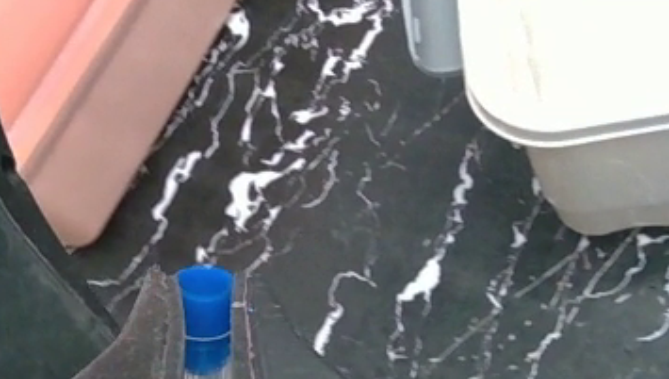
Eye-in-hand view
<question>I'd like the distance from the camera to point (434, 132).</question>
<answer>It's 48.1 cm away.</answer>
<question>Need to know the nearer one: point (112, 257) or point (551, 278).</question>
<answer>Point (551, 278).</answer>
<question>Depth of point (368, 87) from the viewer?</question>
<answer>Point (368, 87) sits about 51.1 cm away.</answer>
